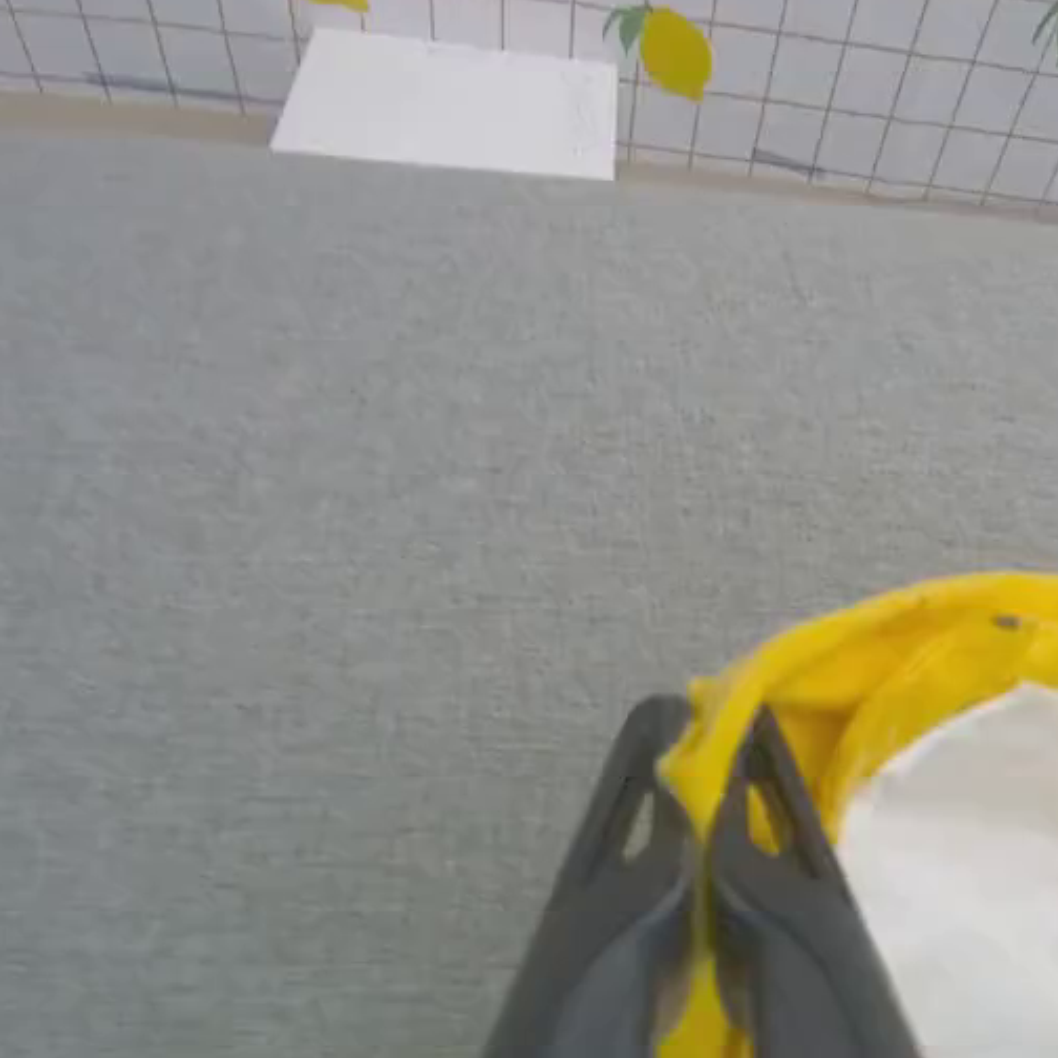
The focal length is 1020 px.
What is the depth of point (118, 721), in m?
0.186
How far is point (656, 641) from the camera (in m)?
0.208
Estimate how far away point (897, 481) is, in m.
0.243
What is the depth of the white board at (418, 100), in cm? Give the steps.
True span ~ 21.5 cm
Edges: (293, 88), (615, 121)
Span in pixels = sqrt((615 - 293)**2 + (121 - 88)**2) = 324 px
Distance from the camera = focal length * true span / span in pixels = 1020 * 21.5 / 324 = 67.7 cm
